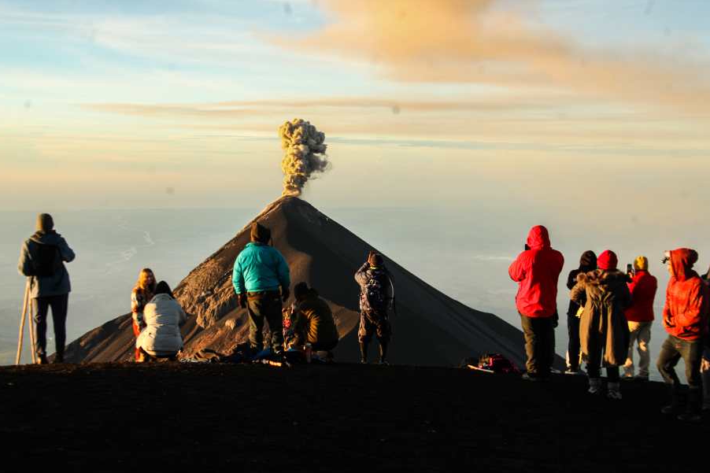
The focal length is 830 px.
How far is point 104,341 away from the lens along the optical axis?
53077 millimetres

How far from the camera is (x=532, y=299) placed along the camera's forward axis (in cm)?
1147

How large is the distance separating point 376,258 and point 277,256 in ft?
6.61

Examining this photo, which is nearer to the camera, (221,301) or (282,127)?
(221,301)

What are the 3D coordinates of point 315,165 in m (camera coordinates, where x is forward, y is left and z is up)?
(65.27, 3.13, 5.57)

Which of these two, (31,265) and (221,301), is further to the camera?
(221,301)

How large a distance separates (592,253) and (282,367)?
4.98 metres

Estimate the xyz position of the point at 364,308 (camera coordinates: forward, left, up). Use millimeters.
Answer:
(14324, -169, -1234)

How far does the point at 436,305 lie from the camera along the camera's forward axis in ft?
170

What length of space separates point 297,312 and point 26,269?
4.25 meters

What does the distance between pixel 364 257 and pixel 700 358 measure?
44.9 m

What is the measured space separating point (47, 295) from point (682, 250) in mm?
9129

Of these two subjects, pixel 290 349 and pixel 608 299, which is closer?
pixel 608 299

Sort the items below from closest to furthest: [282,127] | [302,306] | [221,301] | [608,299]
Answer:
[608,299] → [302,306] → [221,301] → [282,127]

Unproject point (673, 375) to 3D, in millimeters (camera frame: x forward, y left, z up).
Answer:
(10614, -4066, -1769)

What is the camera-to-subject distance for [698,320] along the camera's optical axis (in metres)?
10.0

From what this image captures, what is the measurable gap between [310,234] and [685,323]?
45.4m

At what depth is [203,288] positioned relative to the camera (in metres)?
51.0

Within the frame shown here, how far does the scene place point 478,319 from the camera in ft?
185

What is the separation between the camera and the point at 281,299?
1330 centimetres

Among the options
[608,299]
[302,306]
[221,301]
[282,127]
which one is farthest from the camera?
[282,127]

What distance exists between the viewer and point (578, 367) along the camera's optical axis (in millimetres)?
14893

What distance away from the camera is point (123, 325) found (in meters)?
56.1
